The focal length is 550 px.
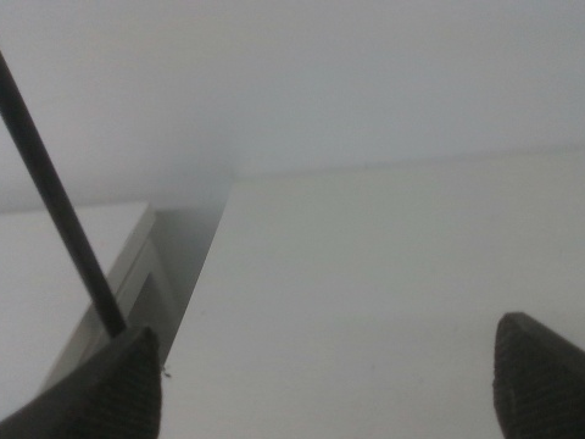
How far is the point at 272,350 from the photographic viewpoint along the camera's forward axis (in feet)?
1.444

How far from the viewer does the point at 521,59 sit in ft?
1.884

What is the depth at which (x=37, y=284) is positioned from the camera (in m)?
0.566

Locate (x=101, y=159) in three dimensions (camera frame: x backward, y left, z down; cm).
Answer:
(-68.8, 23.3, -7.4)

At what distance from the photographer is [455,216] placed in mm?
541

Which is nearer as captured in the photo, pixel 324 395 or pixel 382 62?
pixel 324 395

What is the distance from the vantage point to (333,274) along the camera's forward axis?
1.653 feet

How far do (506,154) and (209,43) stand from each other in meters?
0.355

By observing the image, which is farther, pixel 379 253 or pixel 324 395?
pixel 379 253

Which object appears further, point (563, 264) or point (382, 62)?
point (382, 62)

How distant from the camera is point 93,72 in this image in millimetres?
626

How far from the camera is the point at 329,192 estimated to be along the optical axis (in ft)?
2.058

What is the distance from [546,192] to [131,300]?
45.0cm

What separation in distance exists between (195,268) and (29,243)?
213 mm

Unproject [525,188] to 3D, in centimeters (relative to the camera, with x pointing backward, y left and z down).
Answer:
(-55.6, -23.8, -3.2)

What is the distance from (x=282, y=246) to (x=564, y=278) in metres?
0.258

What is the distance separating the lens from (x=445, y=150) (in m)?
0.637

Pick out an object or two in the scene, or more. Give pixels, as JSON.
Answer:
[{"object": "thin black cable", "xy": [34, 171]}]
